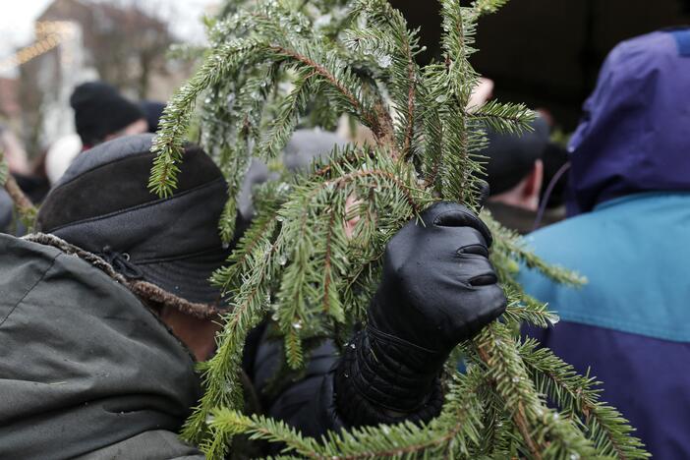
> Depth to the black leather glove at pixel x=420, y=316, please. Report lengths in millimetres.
I'd say 611 millimetres.
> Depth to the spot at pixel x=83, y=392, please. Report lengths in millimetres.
I'd say 653 millimetres.
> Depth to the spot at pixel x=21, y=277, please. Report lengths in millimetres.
I'd say 674 millimetres.
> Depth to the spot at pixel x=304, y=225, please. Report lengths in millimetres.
I'd say 564 millimetres.
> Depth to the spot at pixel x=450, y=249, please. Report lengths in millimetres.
I'd say 608 millimetres.
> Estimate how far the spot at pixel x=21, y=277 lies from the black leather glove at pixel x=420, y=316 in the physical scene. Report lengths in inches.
~13.0 inches
